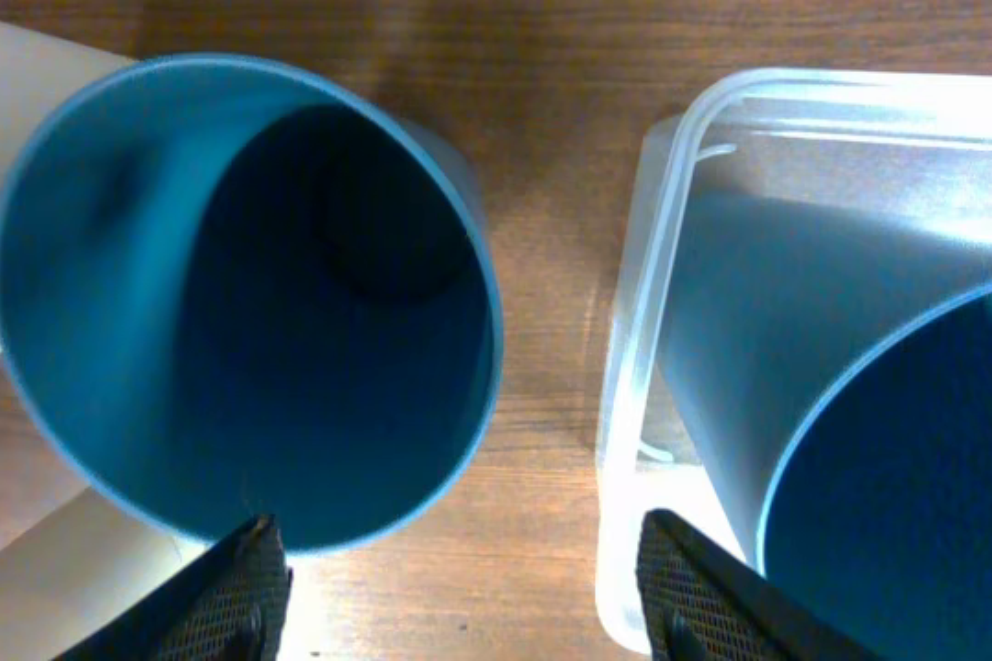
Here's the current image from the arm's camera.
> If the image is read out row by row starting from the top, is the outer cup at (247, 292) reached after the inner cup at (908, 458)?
no
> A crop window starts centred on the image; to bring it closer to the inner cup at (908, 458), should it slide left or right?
right
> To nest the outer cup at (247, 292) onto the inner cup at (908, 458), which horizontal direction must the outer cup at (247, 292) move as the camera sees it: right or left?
right
